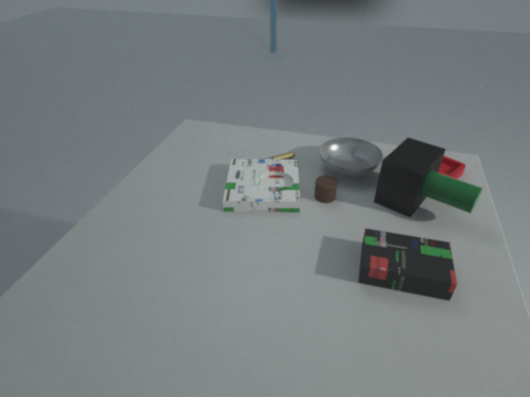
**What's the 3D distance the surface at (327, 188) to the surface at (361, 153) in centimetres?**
13.5

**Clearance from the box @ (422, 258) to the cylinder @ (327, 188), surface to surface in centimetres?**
8.6

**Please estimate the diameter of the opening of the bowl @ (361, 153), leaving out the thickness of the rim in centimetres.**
9.2

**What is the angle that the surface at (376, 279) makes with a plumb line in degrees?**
0

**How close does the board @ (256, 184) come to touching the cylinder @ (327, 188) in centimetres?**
2.2

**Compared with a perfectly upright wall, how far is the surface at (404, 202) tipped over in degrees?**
0

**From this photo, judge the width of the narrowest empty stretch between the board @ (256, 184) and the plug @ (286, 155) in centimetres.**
1.0

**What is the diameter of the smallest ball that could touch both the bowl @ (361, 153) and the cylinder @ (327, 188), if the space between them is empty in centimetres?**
2.3

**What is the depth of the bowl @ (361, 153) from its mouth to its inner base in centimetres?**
2.3

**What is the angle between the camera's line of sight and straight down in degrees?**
53

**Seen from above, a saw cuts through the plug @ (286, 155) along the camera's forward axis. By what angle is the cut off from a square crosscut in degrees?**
26

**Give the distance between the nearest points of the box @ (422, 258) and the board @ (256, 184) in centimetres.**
9.3

